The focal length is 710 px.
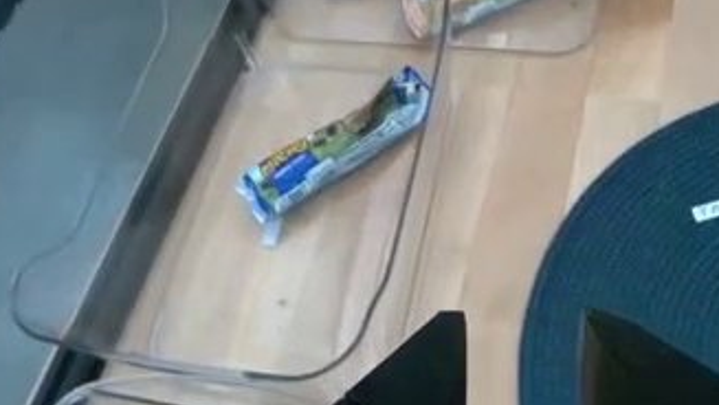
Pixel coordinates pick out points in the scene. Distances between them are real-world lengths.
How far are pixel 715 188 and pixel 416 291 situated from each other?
18.7cm

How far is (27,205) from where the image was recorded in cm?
162.2

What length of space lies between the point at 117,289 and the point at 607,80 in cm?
33.4

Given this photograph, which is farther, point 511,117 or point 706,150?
point 511,117

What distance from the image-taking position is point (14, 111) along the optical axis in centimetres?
178.3

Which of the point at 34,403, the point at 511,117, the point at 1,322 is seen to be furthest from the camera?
the point at 1,322

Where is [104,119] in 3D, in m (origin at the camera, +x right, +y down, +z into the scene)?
(-0.580, -0.188, 1.712)

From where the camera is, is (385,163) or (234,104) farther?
(234,104)

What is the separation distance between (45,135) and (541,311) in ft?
5.183

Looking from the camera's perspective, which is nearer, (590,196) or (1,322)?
(590,196)

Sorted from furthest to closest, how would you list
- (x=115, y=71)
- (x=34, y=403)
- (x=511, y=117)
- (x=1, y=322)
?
1. (x=115, y=71)
2. (x=1, y=322)
3. (x=511, y=117)
4. (x=34, y=403)

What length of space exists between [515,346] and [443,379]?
31.7 centimetres

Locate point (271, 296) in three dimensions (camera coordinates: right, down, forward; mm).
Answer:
(-51, 56, 429)

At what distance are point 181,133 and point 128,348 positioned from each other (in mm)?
142

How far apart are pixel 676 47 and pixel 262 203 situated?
0.950 feet

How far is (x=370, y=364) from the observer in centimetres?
39.5

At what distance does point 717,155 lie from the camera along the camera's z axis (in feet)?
1.350

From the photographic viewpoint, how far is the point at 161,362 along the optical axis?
422mm

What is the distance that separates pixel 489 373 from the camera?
0.378 m

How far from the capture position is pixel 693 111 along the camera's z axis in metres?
0.431

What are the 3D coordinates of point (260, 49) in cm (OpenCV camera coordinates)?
(-7.0, -11.0, 52.9)

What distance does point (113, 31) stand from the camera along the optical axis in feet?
6.105

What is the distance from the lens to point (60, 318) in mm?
429
